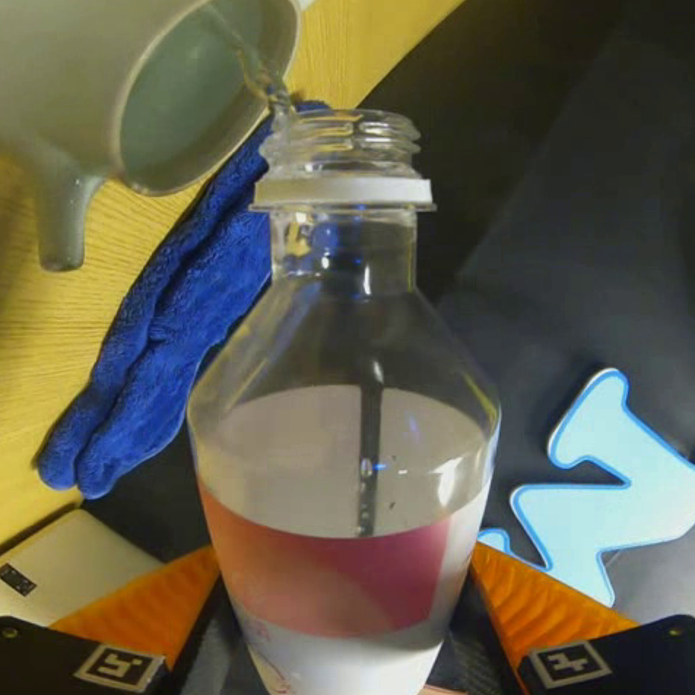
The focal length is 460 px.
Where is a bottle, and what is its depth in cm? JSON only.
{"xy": [340, 402], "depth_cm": 7.8}
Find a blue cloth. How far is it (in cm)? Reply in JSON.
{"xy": [100, 441], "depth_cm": 28.2}
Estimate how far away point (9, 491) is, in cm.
25.9
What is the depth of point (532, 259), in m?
0.40
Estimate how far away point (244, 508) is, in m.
0.08
